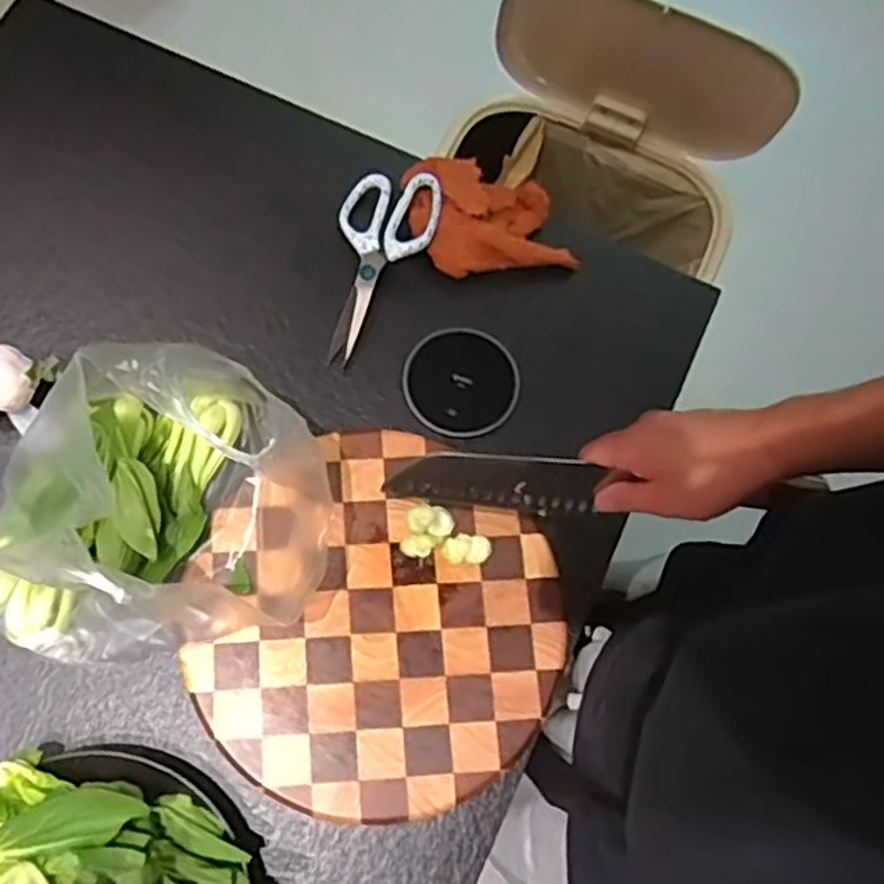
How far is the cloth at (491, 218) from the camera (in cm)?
75.4
